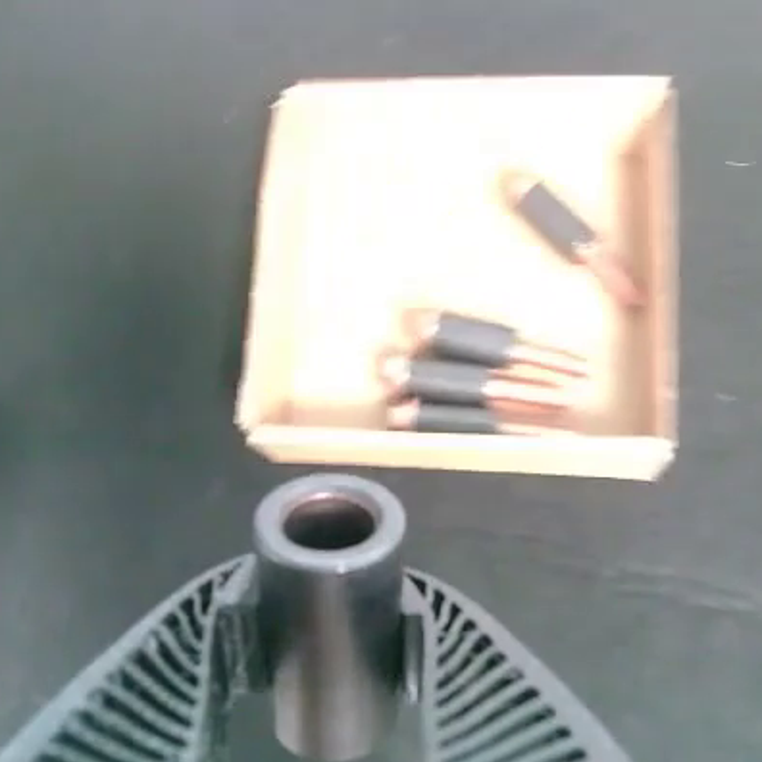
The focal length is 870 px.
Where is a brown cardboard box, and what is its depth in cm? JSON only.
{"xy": [383, 216], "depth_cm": 38.8}
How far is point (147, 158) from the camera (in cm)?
42.3
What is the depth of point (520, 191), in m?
0.366
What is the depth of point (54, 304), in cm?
41.6
